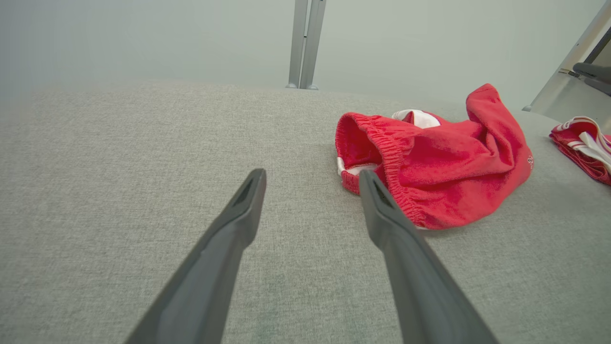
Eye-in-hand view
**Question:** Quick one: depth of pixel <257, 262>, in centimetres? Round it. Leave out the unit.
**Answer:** 16

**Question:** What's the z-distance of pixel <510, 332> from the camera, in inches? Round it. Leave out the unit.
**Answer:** 6

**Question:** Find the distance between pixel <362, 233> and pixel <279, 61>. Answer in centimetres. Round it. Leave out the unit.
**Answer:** 61

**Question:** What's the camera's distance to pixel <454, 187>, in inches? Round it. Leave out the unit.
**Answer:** 8

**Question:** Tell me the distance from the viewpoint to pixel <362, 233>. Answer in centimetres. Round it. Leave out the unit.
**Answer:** 19

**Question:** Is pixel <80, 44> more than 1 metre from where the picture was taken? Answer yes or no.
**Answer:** No

